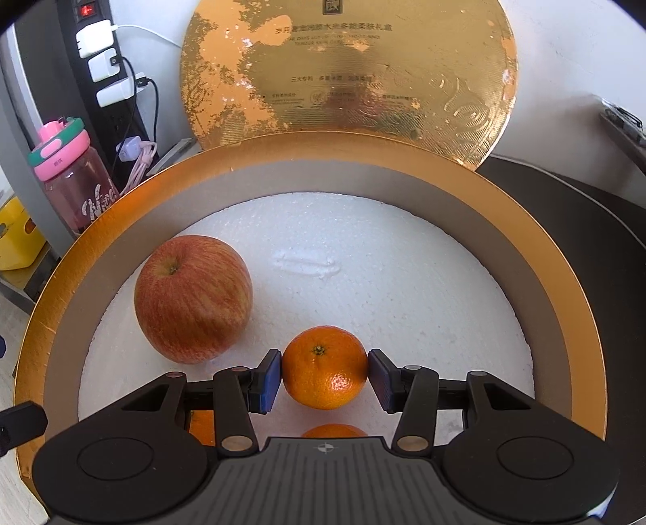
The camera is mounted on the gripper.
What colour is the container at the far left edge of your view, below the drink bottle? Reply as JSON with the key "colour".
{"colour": "yellow"}

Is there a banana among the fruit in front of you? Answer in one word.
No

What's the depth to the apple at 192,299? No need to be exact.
I'd estimate 0.15 m.

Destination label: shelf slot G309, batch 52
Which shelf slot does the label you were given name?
The label names shelf slot G309.

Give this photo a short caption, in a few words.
Gripper around fruit in a round box

